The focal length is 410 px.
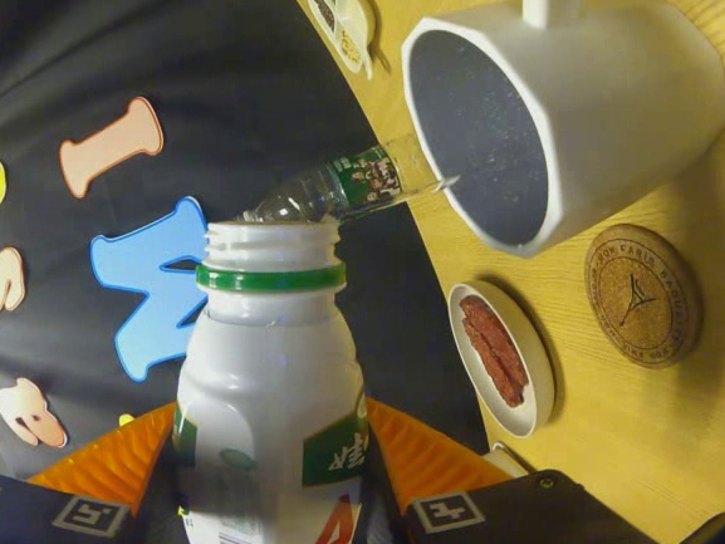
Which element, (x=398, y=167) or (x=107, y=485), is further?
(x=398, y=167)

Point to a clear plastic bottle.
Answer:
[347, 186]

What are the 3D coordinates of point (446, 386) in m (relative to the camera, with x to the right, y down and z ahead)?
(0.160, 0.238, 0.720)

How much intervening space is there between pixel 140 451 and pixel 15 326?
974mm

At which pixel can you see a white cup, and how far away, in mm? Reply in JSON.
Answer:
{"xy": [592, 108], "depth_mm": 75}

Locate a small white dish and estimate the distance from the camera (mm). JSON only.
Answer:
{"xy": [501, 357], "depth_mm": 434}

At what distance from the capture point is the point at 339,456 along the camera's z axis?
102 mm

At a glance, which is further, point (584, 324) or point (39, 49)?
point (39, 49)

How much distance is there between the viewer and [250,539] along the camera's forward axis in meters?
0.096

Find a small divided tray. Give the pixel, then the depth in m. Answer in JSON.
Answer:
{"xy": [338, 10], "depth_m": 0.407}

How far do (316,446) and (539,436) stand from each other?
1.467ft

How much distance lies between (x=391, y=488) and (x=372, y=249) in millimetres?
641

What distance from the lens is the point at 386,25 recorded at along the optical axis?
359 mm

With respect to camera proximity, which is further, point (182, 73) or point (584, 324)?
point (182, 73)

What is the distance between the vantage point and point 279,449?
9.3cm

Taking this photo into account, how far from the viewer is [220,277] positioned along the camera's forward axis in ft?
0.312

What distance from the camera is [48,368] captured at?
0.715 meters

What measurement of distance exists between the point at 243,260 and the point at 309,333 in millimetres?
27

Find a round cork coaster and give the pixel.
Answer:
(642,294)

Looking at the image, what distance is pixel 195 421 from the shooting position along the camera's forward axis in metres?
0.096

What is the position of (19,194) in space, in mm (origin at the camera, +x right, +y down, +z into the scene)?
(-791, -196, 701)

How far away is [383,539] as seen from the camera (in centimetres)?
8.0
